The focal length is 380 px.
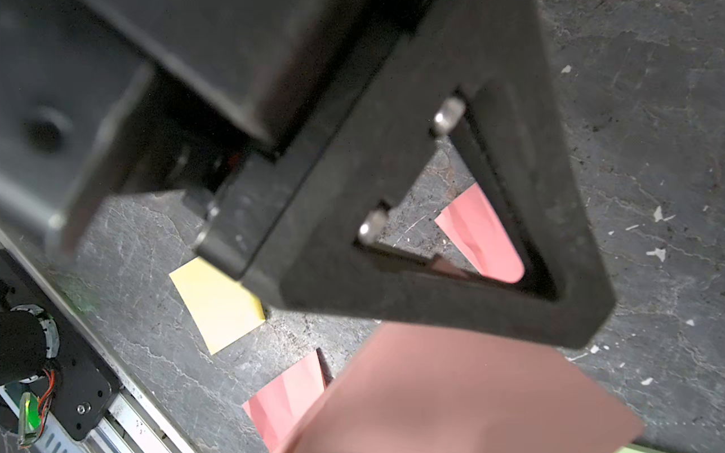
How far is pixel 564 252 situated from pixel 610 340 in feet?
0.75

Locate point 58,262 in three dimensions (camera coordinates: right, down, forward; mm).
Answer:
(-302, 35, 372)

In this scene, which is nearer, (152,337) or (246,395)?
(246,395)

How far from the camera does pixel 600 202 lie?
267mm

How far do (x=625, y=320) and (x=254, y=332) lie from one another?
0.28 meters

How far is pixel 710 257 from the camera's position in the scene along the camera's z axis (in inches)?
9.82

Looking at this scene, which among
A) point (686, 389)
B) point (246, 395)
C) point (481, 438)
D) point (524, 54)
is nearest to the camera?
point (524, 54)

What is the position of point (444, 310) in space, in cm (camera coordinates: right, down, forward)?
(1.6, 1.6, 7.5)

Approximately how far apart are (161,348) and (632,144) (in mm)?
407

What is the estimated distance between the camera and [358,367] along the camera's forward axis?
3.58 inches

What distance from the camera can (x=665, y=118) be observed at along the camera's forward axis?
0.26 m

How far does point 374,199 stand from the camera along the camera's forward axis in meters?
0.06

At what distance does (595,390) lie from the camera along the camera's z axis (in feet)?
0.32

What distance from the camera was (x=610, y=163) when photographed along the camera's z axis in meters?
0.27

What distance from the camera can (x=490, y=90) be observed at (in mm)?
68

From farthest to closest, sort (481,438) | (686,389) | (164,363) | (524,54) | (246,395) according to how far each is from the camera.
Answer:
1. (164,363)
2. (246,395)
3. (686,389)
4. (481,438)
5. (524,54)

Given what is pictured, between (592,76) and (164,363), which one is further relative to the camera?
(164,363)

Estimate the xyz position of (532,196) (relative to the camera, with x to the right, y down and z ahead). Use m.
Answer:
(0.034, -0.005, 0.077)

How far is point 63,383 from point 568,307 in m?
0.44

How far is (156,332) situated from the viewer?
341mm

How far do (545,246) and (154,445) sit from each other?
389mm

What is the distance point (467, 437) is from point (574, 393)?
3.0 centimetres

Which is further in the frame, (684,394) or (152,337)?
(152,337)
